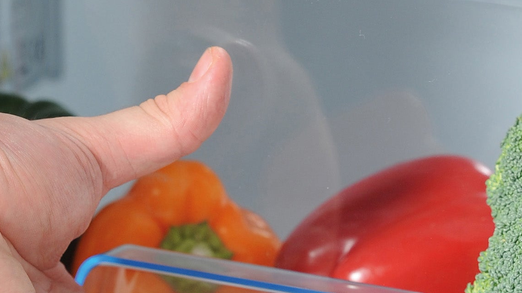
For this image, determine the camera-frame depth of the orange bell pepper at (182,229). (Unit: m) 0.692 metres
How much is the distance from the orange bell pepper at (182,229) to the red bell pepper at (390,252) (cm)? 8.3 centimetres
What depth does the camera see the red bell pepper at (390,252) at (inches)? 25.9 inches
